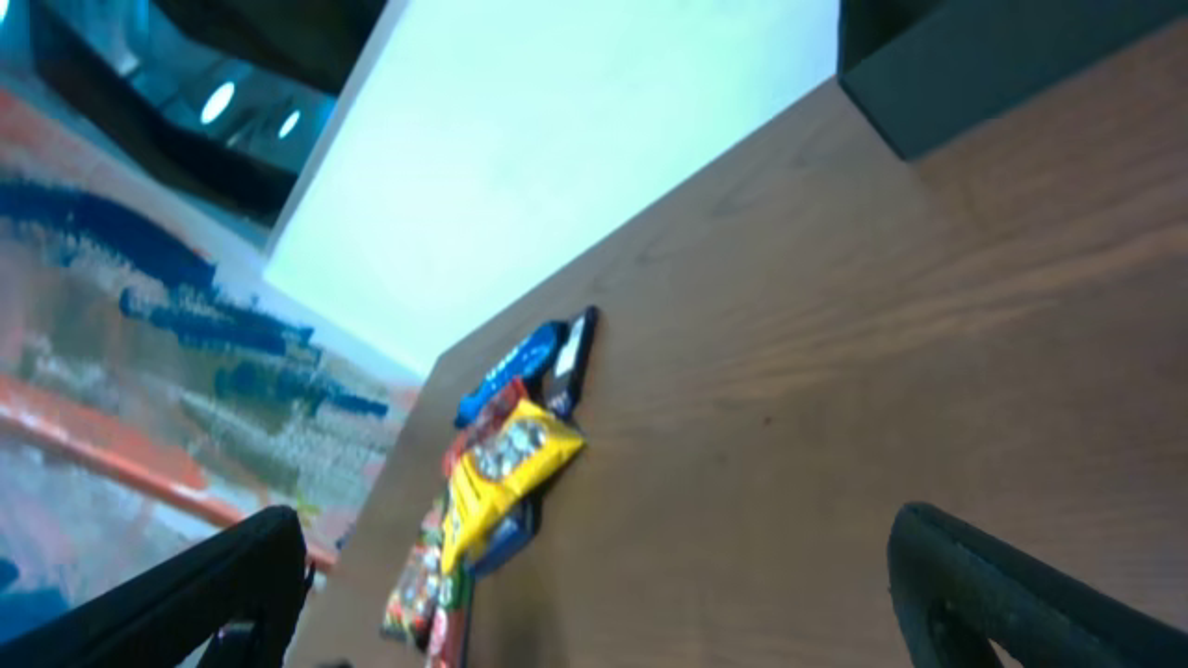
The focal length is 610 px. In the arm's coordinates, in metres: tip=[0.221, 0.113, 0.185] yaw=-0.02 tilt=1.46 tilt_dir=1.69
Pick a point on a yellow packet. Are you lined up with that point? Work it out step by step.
Yellow packet: pixel (516, 457)
Spot straight below the gripper: below the image
Offset right in the image ≈ -0.275 m
Offset up in the image ≈ 0.309 m
Image right, in the arm's axes = (cos(yaw), sin(yaw)) = (cos(-0.02), sin(-0.02)) = (1.000, -0.020)
Image up, in the arm's axes = (-sin(yaw), cos(yaw)) = (0.020, 1.000)
Move = offset right · image right + offset up · image up = -0.275 · (1.000, -0.020) + 0.309 · (0.020, 1.000) = (-0.269, 0.315) m
Target = tip + move = (0.221, 0.113) + (-0.269, 0.315) = (-0.048, 0.428) m
Length of the move = √((-0.269)² + 0.315²) = 0.414 m
Lined up (within 0.02 m)? 0.414 ≥ 0.02, so no
